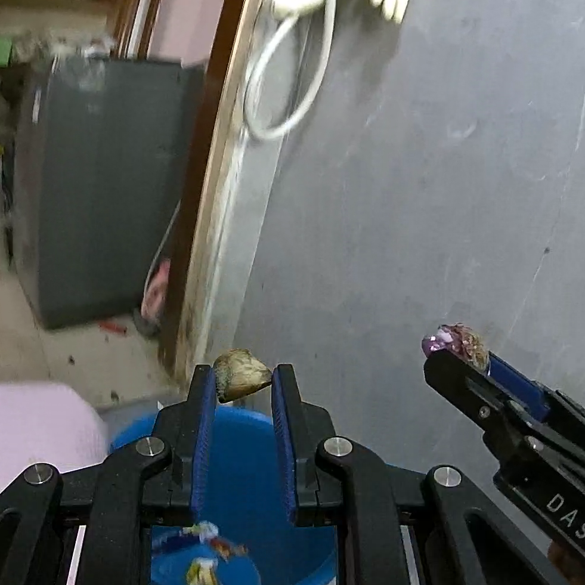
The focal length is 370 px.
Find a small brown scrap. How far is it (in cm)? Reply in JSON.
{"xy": [241, 380], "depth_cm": 11.6}
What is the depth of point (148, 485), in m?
0.067
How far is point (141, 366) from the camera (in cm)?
105.9
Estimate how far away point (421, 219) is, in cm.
56.0
